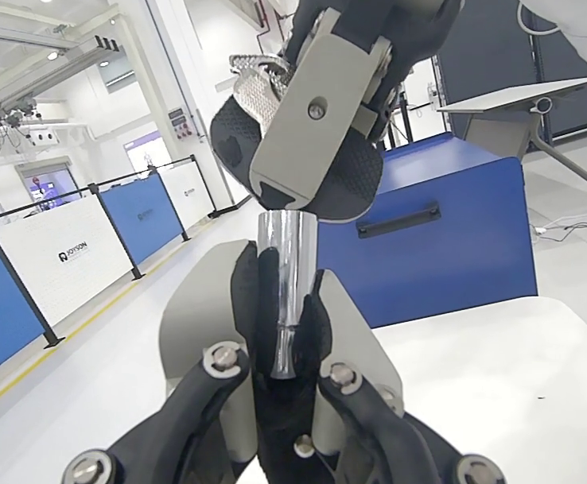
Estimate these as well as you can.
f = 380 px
The spot at column 175, row 18 lies at roughly 4.92 meters from the camera.
Of the two, the spot at column 534, row 334 and the spot at column 146, row 396, the farther is the spot at column 146, row 396.
Measured from the camera, the closer of the spot at column 259, row 66 and the spot at column 40, row 17 is the spot at column 259, row 66.
The distance from the spot at column 534, row 334 to the spot at column 175, row 18 is 5.59 meters.
Between the spot at column 103, row 406 and the spot at column 216, row 44, the one closer to the camera is the spot at column 103, row 406.
The actual distance between the spot at column 259, row 66 and the spot at column 146, row 396 is close to 2.07 meters.
